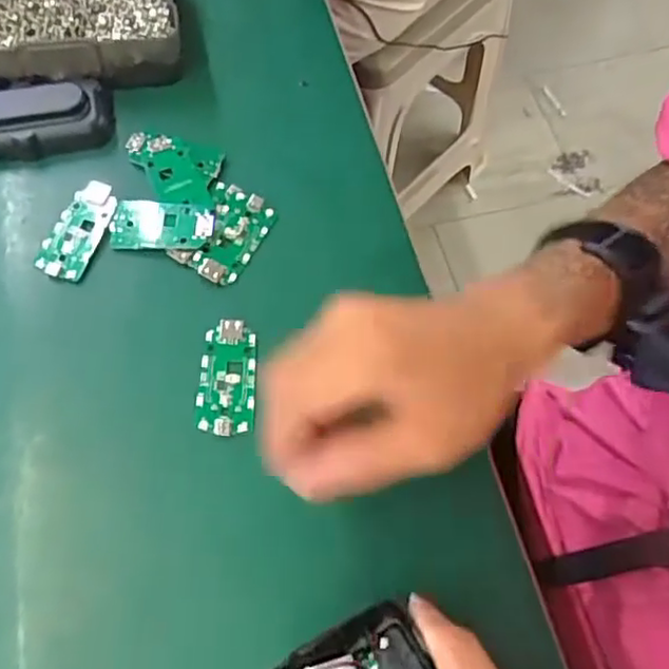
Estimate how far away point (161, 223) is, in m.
0.41
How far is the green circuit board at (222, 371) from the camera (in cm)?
37.6
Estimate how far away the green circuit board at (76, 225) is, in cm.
41.1
